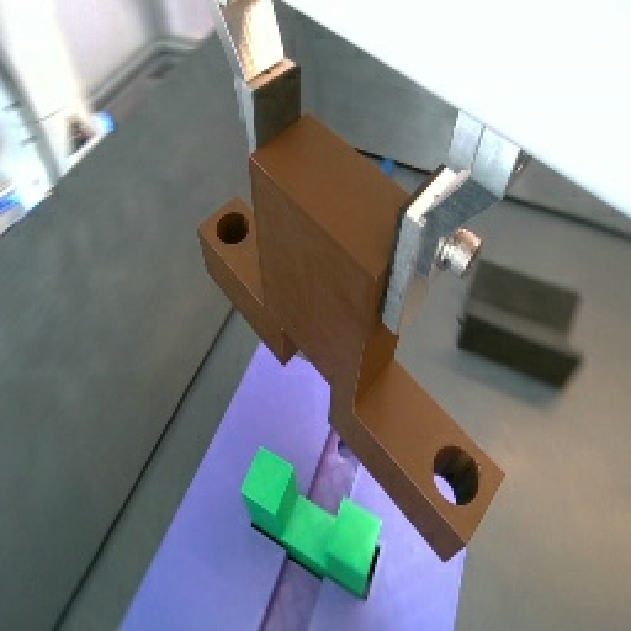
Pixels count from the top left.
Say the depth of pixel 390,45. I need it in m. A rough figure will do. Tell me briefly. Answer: In this image, the depth of pixel 390,45 is roughly 0.08 metres.
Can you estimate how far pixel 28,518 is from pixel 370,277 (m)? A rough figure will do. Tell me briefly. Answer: A string stretched from pixel 370,277 to pixel 28,518 would measure 0.36 metres.
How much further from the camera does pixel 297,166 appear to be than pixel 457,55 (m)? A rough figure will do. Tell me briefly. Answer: The additional distance from the camera to pixel 297,166, beyond pixel 457,55, is 0.08 metres.
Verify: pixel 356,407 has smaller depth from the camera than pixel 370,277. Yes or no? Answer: No.
